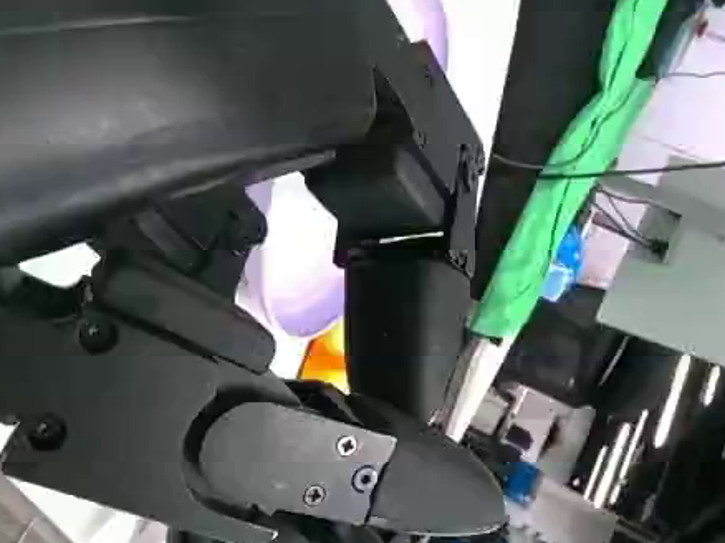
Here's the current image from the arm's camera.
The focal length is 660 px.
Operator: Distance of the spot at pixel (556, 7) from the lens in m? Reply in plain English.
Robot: That's 0.59 metres.
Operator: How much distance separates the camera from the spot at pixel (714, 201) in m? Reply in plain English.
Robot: I'd estimate 1.29 metres.
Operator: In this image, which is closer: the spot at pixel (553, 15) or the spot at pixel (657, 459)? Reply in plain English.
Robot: The spot at pixel (553, 15) is nearer.
